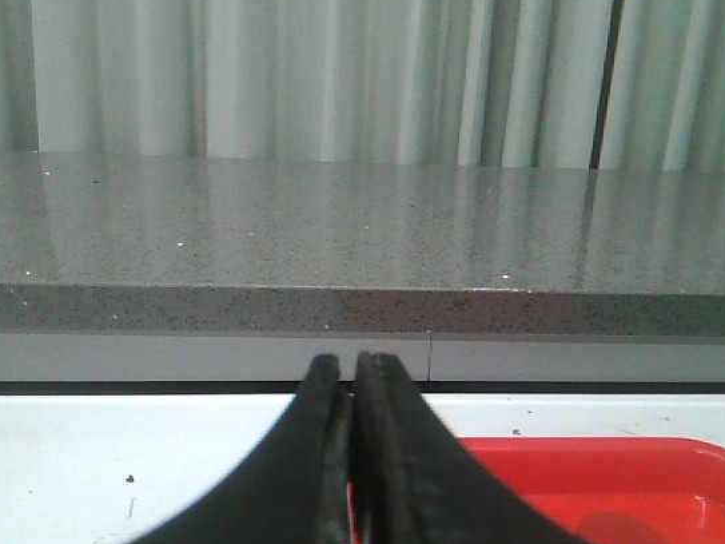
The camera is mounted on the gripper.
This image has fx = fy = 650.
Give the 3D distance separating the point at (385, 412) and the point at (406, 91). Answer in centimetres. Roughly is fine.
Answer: I'd say 105 centimetres.
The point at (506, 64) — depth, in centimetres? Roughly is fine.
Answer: 111 centimetres from the camera.
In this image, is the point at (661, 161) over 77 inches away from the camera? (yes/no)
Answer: no
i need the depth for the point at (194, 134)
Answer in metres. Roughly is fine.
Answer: The camera is 1.12 metres from the point at (194, 134).
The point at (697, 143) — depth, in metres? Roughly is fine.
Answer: Maybe 1.19 metres.
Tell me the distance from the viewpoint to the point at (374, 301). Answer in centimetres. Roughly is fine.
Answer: The camera is 53 centimetres from the point at (374, 301).
